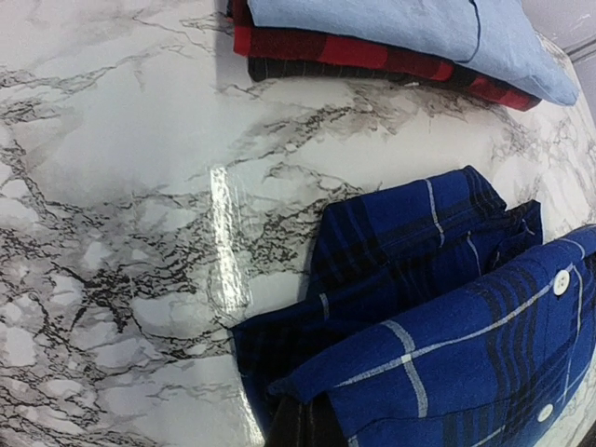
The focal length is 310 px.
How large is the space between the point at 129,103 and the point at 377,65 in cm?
14.0

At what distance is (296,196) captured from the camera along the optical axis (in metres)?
0.170

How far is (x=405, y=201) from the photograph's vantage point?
0.180 meters

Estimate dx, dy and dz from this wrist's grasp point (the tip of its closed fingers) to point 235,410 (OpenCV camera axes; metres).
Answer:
(-0.037, 0.041, 0.050)

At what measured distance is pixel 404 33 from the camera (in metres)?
0.128

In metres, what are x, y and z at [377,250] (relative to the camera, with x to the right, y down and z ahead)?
(0.041, 0.011, 0.171)

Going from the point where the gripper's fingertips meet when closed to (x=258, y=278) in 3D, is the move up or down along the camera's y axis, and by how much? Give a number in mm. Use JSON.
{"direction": "up", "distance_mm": 28}

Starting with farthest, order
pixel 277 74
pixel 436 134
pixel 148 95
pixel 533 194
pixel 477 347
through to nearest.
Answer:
pixel 533 194 → pixel 436 134 → pixel 277 74 → pixel 148 95 → pixel 477 347

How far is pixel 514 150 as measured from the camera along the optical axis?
10.15 inches

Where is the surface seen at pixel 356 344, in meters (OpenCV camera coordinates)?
(0.017, 0.037, 0.097)

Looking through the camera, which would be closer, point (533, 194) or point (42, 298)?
point (42, 298)

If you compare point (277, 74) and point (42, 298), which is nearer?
point (42, 298)

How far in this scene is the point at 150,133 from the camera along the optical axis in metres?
0.146

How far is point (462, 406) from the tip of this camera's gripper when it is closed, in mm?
61

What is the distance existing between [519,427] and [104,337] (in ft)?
0.695

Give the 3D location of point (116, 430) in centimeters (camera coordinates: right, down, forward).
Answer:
(-9.6, 10.3, 11.9)

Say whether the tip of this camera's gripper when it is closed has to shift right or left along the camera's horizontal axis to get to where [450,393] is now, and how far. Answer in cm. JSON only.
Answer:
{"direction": "right", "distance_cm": 5.2}

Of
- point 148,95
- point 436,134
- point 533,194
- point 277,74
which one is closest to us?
point 148,95

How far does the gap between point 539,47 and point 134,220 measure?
329 millimetres

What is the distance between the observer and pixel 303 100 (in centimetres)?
17.9

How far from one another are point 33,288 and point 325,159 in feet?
0.574

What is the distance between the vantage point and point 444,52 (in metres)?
0.141

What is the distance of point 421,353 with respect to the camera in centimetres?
9.5

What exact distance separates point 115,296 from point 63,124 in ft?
0.317

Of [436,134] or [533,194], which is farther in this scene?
[533,194]

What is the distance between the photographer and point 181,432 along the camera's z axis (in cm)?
13.1

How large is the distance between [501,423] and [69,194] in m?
0.234
